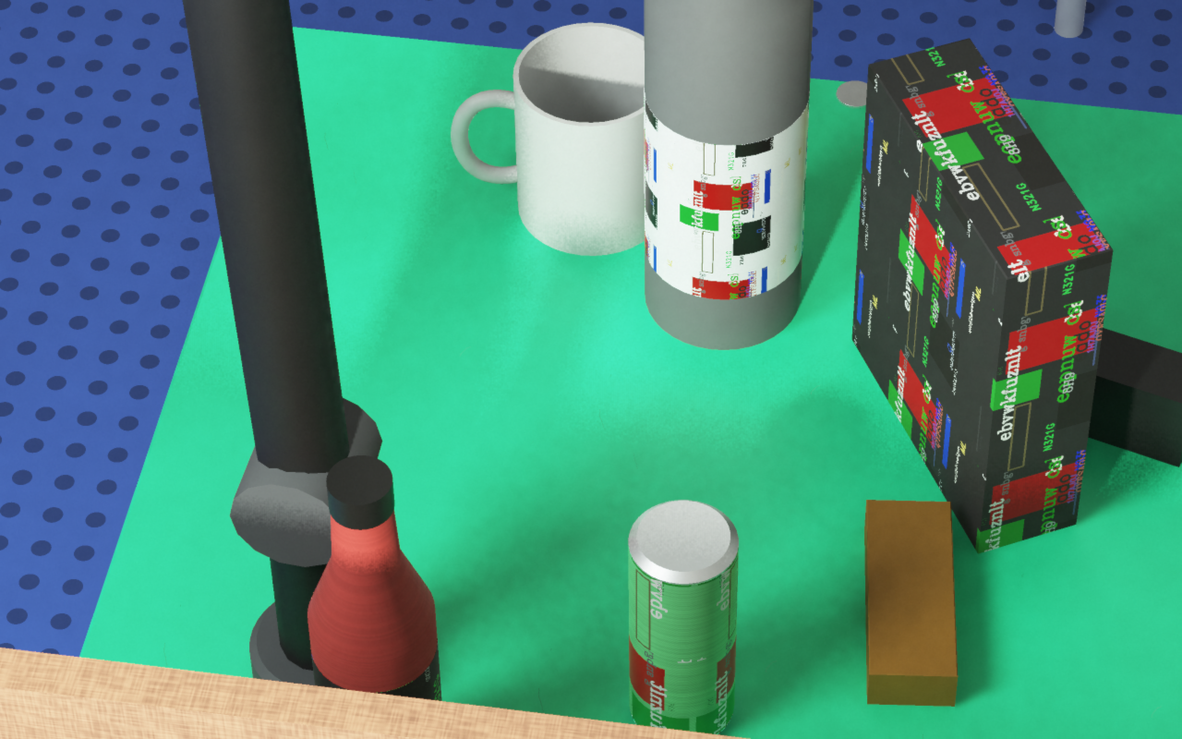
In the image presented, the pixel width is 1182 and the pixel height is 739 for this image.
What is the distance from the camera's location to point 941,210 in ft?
5.770

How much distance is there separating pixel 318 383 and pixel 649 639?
0.722 ft

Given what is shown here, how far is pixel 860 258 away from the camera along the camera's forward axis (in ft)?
6.239

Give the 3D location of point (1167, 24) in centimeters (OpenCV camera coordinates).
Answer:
(56.7, -33.9, 345.3)

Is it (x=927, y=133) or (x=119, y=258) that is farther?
(x=119, y=258)

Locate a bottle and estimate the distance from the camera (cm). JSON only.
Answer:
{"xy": [371, 595], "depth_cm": 160.9}

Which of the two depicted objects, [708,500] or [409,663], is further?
[708,500]

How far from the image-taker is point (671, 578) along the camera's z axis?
1.666m

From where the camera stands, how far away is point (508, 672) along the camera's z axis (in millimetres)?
1796

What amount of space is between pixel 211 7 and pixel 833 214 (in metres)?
0.656

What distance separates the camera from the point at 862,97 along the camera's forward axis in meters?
2.089

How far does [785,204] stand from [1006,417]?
192mm

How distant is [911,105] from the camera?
178.2 cm

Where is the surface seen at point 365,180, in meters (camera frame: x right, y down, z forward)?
(-0.132, -0.110, 2.048)

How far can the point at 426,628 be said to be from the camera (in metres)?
1.635

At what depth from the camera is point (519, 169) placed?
78.56 inches

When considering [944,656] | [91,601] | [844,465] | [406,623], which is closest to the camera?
[406,623]

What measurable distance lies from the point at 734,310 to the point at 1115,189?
259 mm

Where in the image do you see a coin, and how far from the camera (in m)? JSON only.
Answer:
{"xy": [852, 94], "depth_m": 2.091}
